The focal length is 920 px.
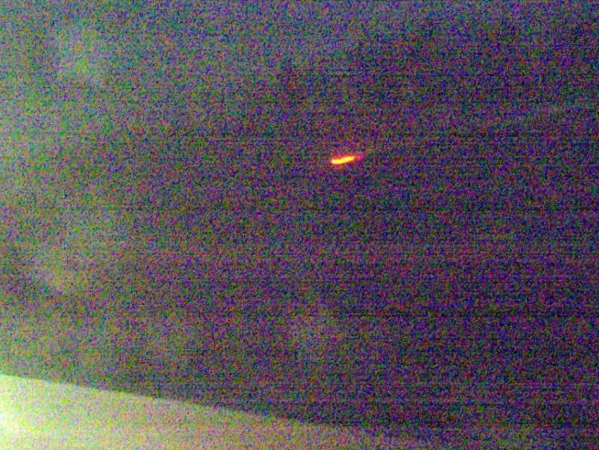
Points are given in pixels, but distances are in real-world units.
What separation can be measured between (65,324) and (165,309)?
3.25ft

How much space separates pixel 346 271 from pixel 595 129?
3181 centimetres

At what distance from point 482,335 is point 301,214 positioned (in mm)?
1614

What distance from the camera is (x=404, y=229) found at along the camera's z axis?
5.40 meters

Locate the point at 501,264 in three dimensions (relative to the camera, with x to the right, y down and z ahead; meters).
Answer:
(1.08, 0.21, 4.82)

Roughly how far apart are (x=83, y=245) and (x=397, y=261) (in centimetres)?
4524

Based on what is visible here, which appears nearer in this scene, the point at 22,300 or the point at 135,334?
the point at 135,334

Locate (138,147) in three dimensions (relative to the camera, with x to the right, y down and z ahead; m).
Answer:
(-12.97, -6.06, 75.60)

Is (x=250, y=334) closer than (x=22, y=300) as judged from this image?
Yes

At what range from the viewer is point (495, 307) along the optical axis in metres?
4.38

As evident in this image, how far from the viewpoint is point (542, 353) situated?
385cm

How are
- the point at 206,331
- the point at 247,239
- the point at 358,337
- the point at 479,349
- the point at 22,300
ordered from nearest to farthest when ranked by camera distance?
1. the point at 479,349
2. the point at 358,337
3. the point at 206,331
4. the point at 247,239
5. the point at 22,300

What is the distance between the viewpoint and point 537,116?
44.1 metres

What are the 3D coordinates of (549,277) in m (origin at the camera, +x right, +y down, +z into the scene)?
(1.23, 0.25, 4.41)

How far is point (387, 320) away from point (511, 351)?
85cm

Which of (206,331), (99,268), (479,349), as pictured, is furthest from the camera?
(99,268)

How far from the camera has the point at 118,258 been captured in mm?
39935

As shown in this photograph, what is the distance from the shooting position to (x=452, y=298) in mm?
4645

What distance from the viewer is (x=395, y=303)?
4.76 m

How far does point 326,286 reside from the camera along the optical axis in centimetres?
534

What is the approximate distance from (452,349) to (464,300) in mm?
469

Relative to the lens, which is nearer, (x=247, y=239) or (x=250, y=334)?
(x=250, y=334)

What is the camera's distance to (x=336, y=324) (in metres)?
4.75
